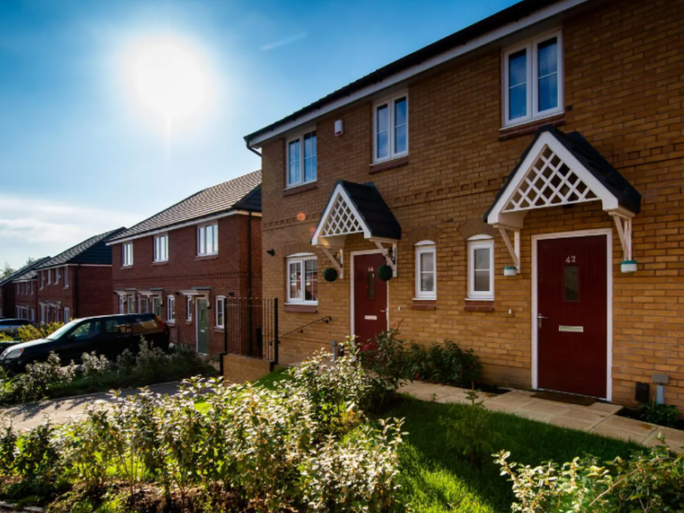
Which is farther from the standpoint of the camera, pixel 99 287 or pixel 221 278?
pixel 99 287

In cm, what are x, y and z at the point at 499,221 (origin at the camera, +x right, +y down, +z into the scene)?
(235, -53, 697)

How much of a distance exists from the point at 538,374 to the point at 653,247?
2.52 m

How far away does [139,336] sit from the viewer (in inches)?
662

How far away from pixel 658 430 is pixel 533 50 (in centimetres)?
573

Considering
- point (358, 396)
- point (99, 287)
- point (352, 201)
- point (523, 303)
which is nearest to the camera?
point (358, 396)

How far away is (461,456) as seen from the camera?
15.9 ft

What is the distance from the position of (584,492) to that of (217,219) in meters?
17.4

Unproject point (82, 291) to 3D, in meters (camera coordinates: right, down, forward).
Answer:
(-17.20, 2.31, 32.82)

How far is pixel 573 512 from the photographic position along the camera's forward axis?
2.65 meters

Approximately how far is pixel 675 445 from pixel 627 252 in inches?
96.9

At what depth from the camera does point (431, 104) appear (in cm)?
897

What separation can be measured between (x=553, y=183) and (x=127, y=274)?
24476 mm

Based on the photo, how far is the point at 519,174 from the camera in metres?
6.63

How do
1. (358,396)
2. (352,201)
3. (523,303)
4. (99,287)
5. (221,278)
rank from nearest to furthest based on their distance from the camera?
1. (358,396)
2. (523,303)
3. (352,201)
4. (221,278)
5. (99,287)

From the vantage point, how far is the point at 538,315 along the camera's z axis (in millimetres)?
7235

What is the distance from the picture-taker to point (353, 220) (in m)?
9.45

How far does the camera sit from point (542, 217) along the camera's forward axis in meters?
7.16

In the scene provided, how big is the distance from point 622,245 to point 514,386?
2.75m

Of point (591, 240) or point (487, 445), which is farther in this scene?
point (591, 240)

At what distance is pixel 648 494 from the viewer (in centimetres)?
267

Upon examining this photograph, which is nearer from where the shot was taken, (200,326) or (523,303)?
(523,303)

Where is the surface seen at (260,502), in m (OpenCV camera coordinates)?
(-0.68, 2.09, 4.10)
